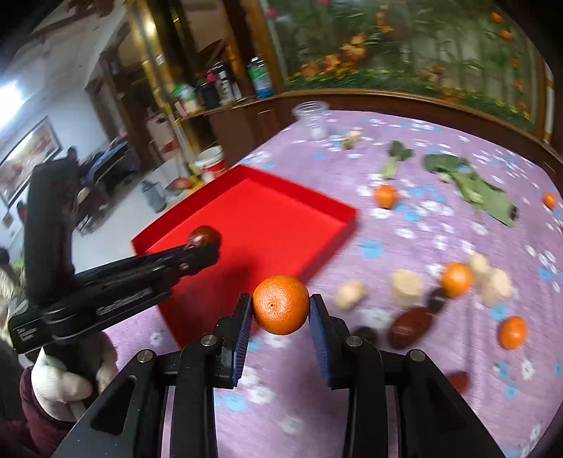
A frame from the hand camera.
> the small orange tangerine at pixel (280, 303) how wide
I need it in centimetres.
3.0 cm.
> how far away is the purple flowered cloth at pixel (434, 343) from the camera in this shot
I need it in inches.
5.6 in.
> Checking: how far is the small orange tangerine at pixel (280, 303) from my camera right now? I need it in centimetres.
10.6 cm.
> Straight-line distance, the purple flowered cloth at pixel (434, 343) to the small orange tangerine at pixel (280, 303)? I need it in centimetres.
15.6 cm.
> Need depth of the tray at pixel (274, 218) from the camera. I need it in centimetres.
29.6 cm.
